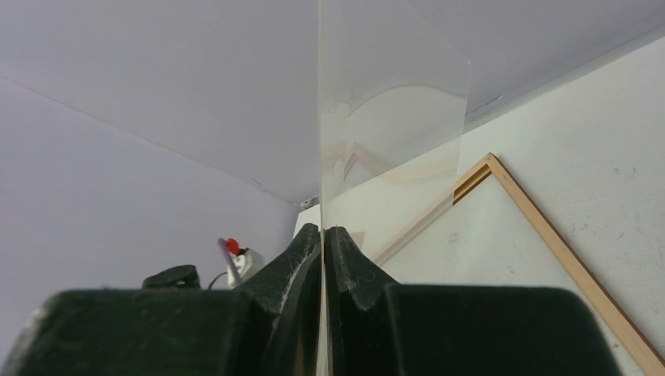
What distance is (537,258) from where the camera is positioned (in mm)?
431

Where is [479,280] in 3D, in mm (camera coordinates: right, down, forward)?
(214, 134, 484)

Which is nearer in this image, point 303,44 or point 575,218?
point 575,218

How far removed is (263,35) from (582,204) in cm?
53.0

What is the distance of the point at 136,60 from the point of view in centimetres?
67.7

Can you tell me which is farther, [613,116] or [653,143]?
[613,116]

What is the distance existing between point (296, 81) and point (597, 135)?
1.594ft

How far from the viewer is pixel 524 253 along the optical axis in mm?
448

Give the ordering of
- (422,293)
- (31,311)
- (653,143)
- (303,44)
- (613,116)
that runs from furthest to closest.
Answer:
(31,311) > (303,44) > (613,116) > (653,143) > (422,293)

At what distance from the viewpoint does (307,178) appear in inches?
39.18

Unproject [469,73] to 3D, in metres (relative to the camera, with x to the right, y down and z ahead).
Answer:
(0.233, -0.192, 0.567)

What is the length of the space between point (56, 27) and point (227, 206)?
56.8 cm

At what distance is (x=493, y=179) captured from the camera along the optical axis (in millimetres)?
539

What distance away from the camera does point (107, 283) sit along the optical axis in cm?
79.1

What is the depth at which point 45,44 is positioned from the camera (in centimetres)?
67.0

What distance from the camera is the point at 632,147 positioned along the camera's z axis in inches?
15.54

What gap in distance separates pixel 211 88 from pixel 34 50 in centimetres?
36.4

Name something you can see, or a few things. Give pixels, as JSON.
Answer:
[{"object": "thin clear sheet", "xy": [392, 117]}]
